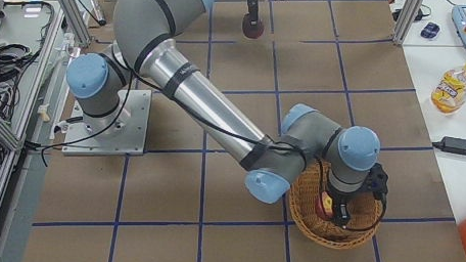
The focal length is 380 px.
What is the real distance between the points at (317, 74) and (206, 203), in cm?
62.3
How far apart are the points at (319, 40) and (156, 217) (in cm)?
89.6
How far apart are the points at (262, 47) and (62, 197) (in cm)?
86.1
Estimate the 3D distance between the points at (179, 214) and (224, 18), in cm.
84.0
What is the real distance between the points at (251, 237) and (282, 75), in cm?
61.4
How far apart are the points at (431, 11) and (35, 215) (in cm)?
170.7
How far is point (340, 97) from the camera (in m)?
1.288
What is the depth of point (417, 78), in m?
1.431
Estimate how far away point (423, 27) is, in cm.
155.6
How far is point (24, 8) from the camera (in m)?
2.537
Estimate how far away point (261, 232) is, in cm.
105.3
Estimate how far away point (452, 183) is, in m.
1.210
